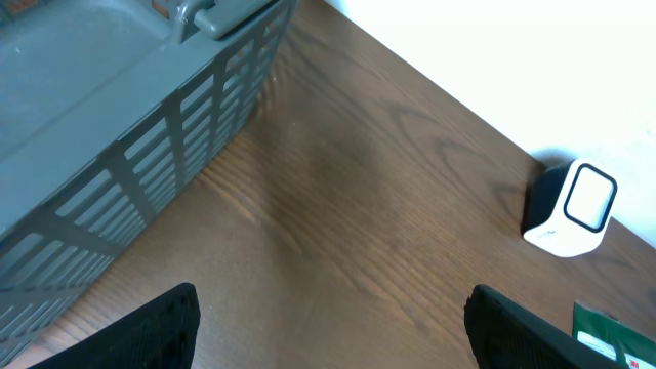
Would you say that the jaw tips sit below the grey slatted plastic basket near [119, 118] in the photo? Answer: yes
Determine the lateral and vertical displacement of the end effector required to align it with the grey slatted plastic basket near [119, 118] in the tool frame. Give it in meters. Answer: left: 0.069 meters, then up: 0.044 meters
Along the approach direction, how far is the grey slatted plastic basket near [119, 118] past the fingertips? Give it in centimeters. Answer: approx. 3.6 centimeters
